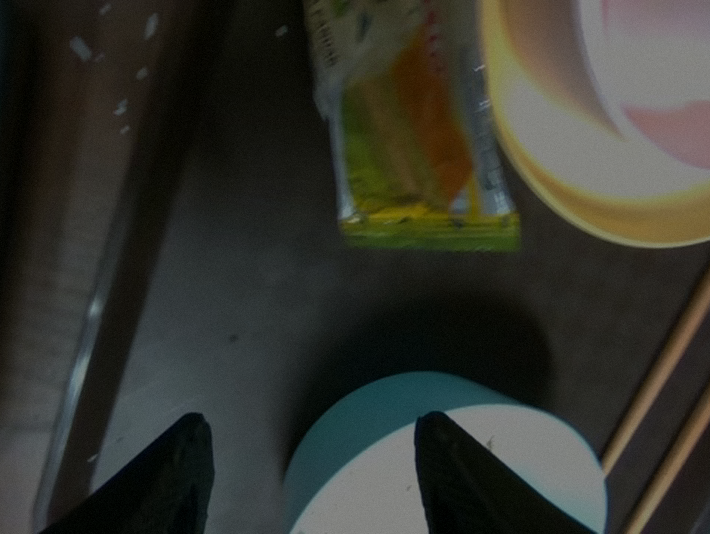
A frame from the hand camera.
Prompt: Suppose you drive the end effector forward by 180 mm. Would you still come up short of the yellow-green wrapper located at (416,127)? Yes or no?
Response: no

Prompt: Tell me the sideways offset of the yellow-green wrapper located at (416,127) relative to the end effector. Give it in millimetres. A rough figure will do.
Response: right: 33 mm

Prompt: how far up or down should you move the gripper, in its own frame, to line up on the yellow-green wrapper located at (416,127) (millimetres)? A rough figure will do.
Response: up: 47 mm

